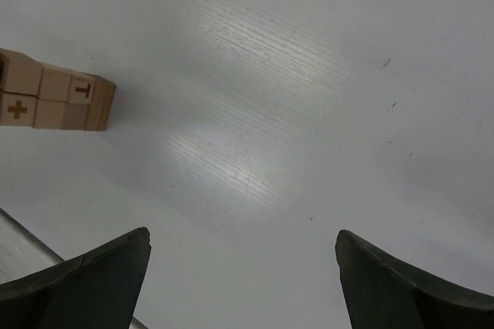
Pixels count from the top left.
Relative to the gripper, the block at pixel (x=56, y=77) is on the left.
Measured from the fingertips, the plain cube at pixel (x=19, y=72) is 11 inches away.
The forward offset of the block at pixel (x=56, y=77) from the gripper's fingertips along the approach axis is 8 inches.
